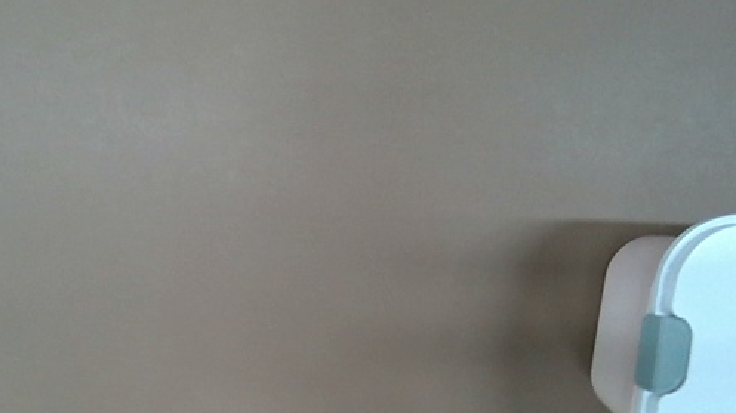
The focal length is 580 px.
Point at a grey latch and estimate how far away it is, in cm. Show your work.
Position in the image: (664, 350)
Opposite edges: (657, 396), (669, 314)
Apparent size = √((669 − 657)² + (396 − 314)²) = 83 px
True size ≈ 7.0 cm
Depth = focal length × true size / apparent size = 580 × 7.0 / 83 = 48.9 cm
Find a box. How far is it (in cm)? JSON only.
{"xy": [705, 354], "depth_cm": 47.7}
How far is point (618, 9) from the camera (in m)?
0.579
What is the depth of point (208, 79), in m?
0.604
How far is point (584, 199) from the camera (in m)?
0.612
